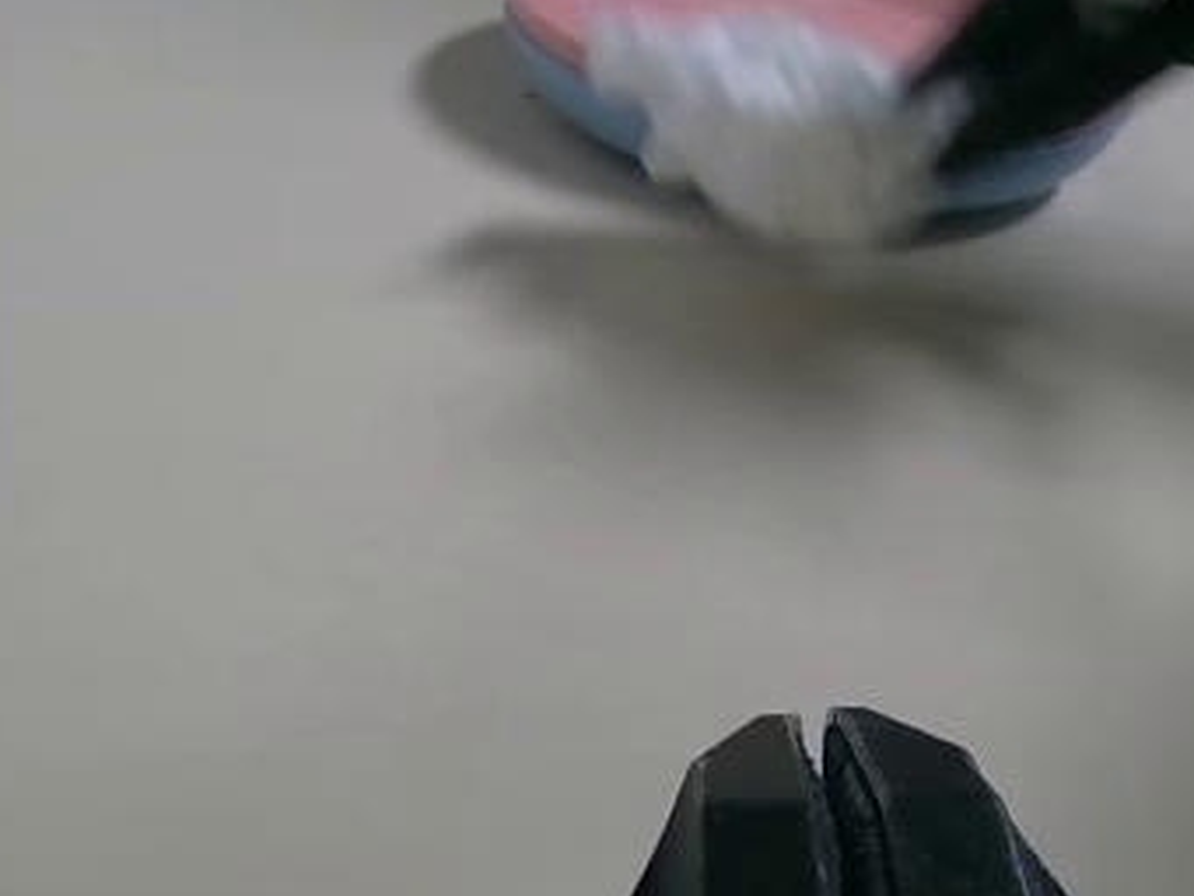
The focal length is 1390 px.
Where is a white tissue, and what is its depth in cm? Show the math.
Pixel: (775, 113)
Endpoints: (588, 29), (929, 200)
Apparent size = sqrt((929 - 588)^2 + (200 - 29)^2) = 381 px
Real size: about 9.1 cm
Depth = focal length * real size / apparent size = 1390 * 9.1 / 381 = 33.2 cm
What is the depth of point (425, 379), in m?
0.283
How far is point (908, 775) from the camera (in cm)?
8.1
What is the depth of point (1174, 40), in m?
0.272
